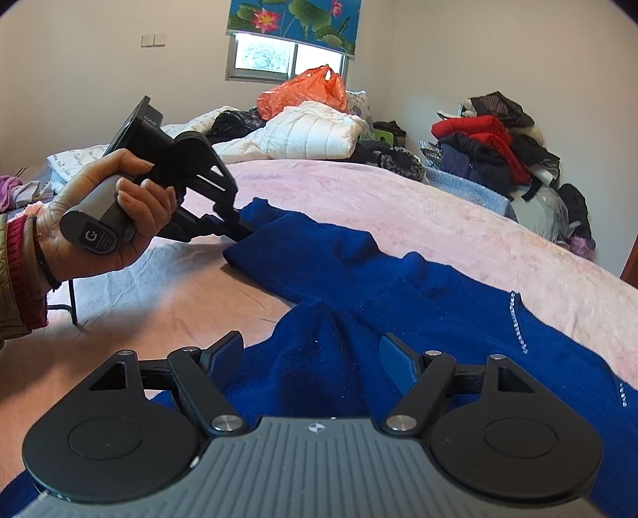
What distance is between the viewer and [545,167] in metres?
1.401

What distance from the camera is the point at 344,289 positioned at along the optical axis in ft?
0.928

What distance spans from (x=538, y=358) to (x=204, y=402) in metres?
0.286

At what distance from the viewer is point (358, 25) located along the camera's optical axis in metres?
2.080

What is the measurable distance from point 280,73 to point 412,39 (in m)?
1.393

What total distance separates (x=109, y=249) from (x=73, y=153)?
0.902m

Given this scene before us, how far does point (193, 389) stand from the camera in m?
0.068

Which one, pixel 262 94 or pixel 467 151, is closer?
pixel 262 94

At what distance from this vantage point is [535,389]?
0.062 metres

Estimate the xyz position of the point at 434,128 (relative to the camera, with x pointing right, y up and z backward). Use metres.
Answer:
(0.835, 0.964, -1.805)

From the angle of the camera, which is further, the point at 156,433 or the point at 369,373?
the point at 369,373

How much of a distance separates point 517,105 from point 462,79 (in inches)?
31.24

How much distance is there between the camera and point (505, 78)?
5.380 feet

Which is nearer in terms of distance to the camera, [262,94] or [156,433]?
[156,433]

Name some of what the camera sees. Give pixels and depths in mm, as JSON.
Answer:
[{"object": "pink bed", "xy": [399, 207], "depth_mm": 536}]

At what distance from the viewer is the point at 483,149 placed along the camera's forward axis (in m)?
1.407

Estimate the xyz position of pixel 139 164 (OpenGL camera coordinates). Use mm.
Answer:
(-140, 81, -198)

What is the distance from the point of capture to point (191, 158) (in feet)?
0.799
